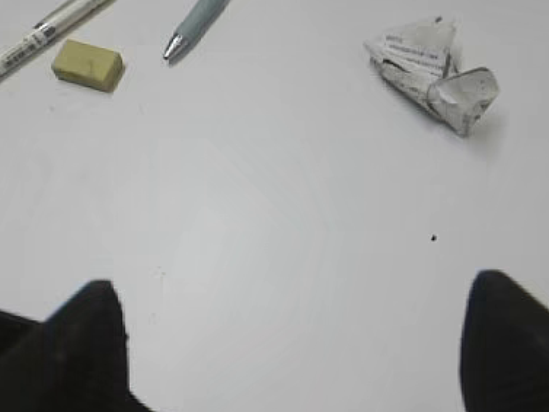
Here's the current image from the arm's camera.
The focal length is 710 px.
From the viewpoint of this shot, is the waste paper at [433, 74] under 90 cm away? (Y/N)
Y.
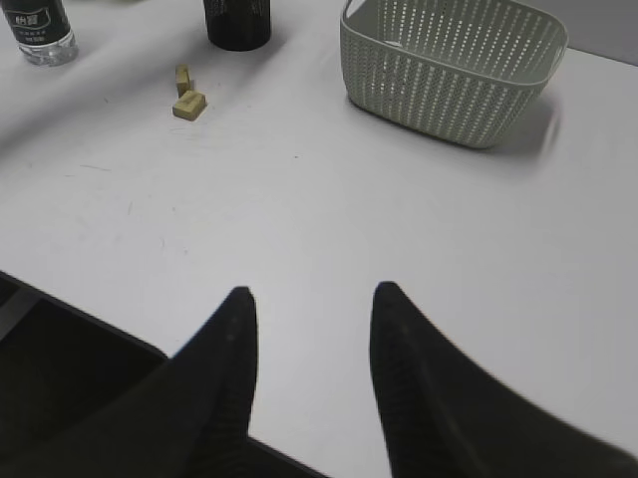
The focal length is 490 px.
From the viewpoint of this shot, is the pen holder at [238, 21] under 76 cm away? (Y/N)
Y.
